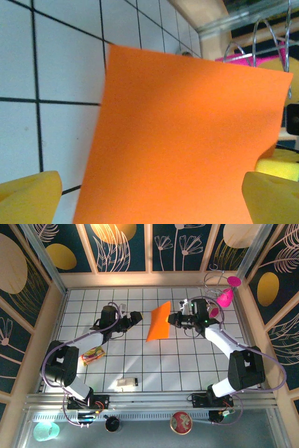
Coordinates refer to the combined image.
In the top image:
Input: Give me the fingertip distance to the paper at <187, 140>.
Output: 11.0 cm.
